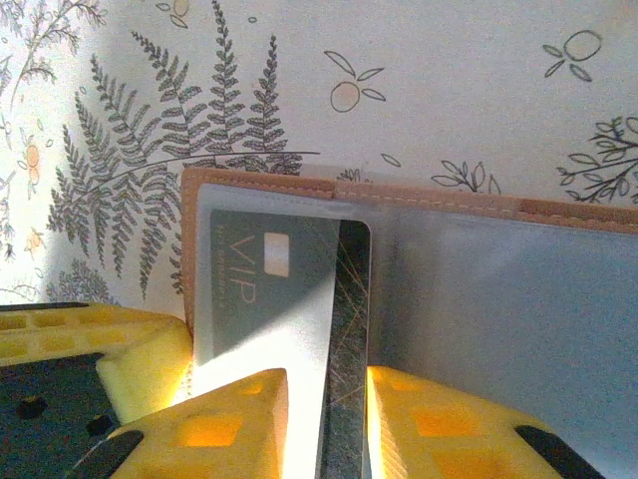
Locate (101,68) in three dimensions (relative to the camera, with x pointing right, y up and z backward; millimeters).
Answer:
(-91, 70, -158)

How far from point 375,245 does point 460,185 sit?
0.024 meters

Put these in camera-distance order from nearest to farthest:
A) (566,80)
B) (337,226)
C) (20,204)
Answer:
(566,80)
(337,226)
(20,204)

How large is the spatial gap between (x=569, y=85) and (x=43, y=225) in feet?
0.752

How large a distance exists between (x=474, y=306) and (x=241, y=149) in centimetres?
8.2

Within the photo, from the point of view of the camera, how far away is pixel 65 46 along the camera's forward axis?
0.559ft

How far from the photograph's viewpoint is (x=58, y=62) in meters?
0.175

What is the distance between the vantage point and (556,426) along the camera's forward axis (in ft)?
0.259

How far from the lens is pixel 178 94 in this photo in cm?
13.5

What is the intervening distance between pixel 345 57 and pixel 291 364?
0.278 ft

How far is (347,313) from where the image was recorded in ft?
0.318

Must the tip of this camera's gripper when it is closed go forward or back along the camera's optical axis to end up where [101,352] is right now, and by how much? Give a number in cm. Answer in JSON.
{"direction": "forward", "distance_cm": 1.7}

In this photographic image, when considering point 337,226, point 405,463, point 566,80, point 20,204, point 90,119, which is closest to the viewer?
point 405,463

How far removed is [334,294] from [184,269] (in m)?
0.068

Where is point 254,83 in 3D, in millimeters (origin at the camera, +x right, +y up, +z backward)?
(-20, 47, -117)

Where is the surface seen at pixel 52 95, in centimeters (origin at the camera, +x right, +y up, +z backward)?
(-12.6, 6.7, -18.0)

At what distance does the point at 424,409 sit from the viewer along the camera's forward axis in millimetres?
71

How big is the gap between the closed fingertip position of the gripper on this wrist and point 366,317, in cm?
1.9

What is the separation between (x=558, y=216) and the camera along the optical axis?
0.254ft

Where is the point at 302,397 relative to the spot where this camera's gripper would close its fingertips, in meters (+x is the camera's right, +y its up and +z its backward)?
(-0.007, -0.009, -0.017)

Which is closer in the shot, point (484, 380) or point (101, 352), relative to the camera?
point (484, 380)

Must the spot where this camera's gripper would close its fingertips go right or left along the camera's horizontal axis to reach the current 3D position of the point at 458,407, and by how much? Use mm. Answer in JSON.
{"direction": "right", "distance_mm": 24}

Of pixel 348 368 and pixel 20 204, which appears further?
pixel 20 204

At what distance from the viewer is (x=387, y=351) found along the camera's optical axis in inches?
3.85

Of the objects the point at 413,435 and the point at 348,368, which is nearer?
the point at 413,435

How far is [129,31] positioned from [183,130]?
0.160ft

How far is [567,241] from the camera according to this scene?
0.076 meters
